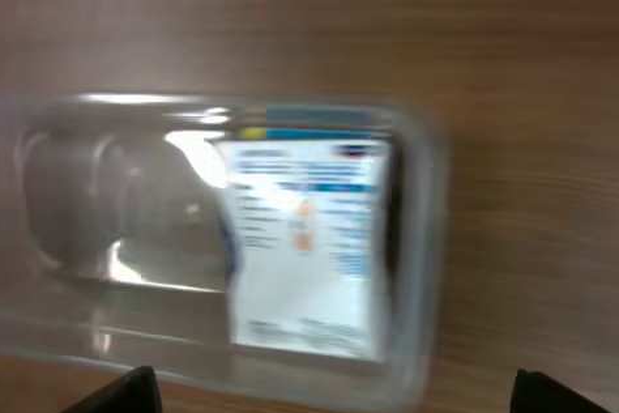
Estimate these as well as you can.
the container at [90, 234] sideways correction: Left by 19.2 cm
the container forward distance from tips along the gripper's pointing direction: 21.3 cm
